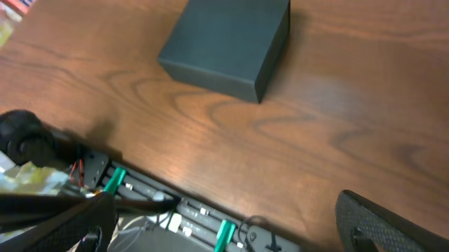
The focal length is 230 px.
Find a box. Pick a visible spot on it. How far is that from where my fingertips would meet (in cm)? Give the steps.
Where the fingertips would meet: pixel (221, 208), depth ≈ 9.5 cm
Box: pixel (220, 53), depth ≈ 39.3 cm
Forward = object depth − fingertip depth = 39.3 − 9.5 = 29.8 cm
Right of the fingertips ≈ -0.3 cm
Down from the fingertips ≈ -15.8 cm
Total distance = √(forward² + right² + down²) = √(29.8² + (-0.3)² + (-15.8)²) = 33.7 cm
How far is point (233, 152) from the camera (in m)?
0.415
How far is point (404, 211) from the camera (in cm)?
31.9
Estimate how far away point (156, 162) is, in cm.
45.2
